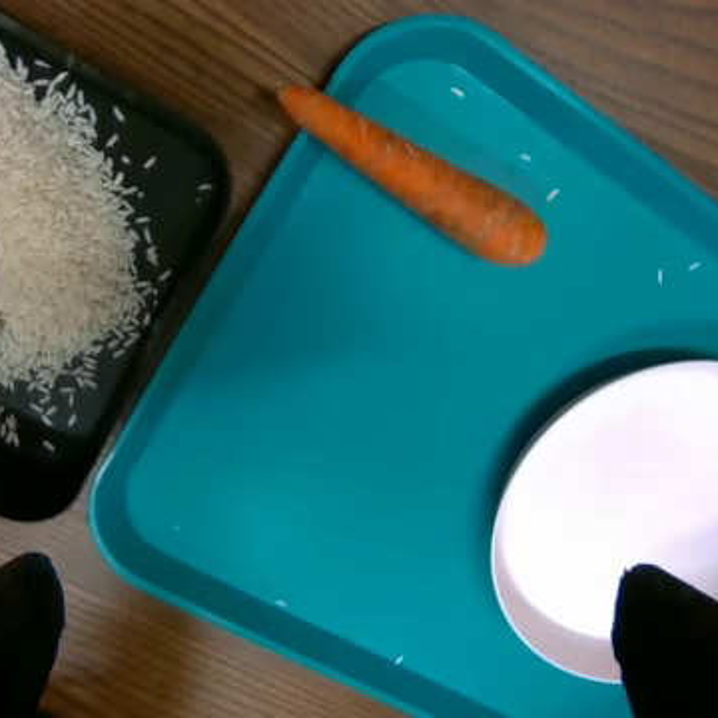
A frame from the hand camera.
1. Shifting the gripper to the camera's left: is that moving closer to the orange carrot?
no
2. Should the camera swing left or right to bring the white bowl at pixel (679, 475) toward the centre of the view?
right
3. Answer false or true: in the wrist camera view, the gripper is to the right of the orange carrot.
false
